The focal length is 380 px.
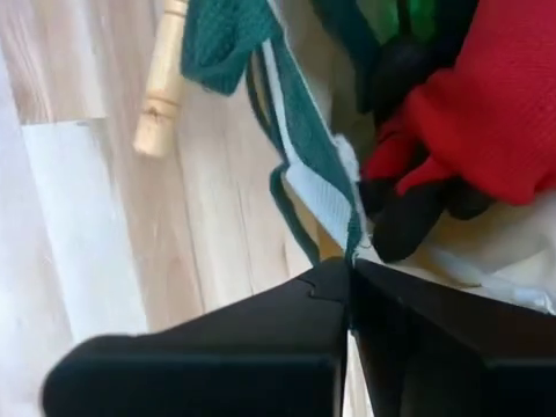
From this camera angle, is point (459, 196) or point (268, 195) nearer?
point (459, 196)

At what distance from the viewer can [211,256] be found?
0.744 ft

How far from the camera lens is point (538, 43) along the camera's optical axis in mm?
83

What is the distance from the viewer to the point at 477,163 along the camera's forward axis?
0.098 metres

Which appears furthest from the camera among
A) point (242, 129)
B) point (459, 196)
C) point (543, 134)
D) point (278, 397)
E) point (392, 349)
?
point (242, 129)

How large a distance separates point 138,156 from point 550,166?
0.194 metres

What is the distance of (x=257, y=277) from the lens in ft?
0.752

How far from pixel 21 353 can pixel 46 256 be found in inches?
2.47

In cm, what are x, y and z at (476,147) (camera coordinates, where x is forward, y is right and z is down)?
(9.7, 5.4, -1.6)

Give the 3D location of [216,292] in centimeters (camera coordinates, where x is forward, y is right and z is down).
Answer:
(23.0, -3.7, 5.0)

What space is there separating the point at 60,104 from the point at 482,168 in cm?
20.9

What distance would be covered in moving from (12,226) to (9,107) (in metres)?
0.064

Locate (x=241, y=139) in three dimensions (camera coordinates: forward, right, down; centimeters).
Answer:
(21.5, -2.0, -3.9)

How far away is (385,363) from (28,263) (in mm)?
225

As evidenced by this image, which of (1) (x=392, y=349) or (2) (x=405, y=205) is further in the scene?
(2) (x=405, y=205)

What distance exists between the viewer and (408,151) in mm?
121

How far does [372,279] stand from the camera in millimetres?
74

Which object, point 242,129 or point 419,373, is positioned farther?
point 242,129

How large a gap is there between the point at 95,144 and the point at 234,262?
0.100 meters

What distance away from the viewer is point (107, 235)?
0.224 metres

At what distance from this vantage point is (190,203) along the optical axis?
221mm

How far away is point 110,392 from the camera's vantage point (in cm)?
3.5

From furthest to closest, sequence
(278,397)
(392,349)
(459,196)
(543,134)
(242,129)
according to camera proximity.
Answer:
(242,129), (459,196), (543,134), (392,349), (278,397)
